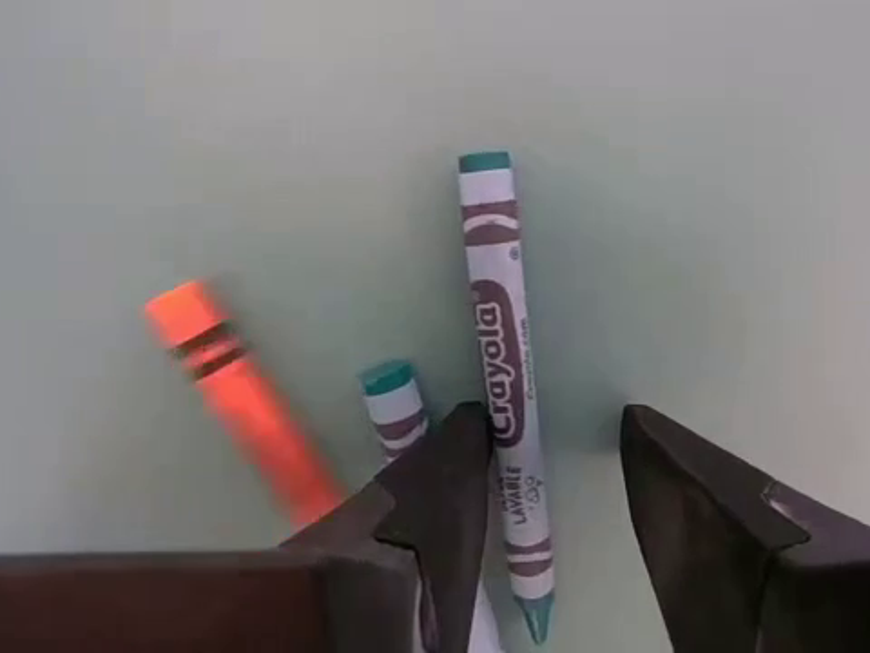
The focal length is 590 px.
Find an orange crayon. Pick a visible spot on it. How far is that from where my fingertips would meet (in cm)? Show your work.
Where the fingertips would meet: pixel (552, 434), depth ≈ 11.0 cm
Orange crayon: pixel (241, 398), depth ≈ 10.3 cm
Forward = object depth − fingertip depth = 10.3 − 11.0 = -0.7 cm
Right of the fingertips ≈ -5.5 cm
Down from the fingertips ≈ -0.7 cm
Total distance = √(forward² + right² + down²) = √((-0.7)² + (-5.5)² + (-0.7)²) = 5.6 cm
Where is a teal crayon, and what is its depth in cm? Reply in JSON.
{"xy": [510, 389], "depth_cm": 9.3}
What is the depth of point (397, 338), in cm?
10.3
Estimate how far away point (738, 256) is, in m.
0.10
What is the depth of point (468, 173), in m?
0.09
